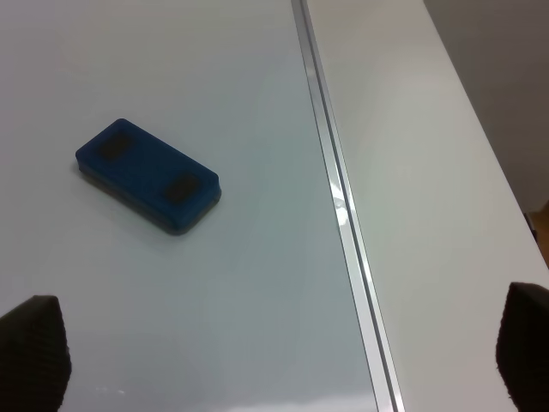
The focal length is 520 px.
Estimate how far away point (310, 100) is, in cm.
49.8
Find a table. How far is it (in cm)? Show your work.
Pixel: (430, 172)
Edge pixels: (359, 219), (507, 182)
Apparent size = √((507 − 359)² + (219 − 182)²) = 153 px
True size ≈ 13.5 cm
Distance from the camera = focal length × true size ÷ apparent size = 520 × 13.5 ÷ 153 = 45.9 cm
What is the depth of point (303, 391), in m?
0.334
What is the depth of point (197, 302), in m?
0.370
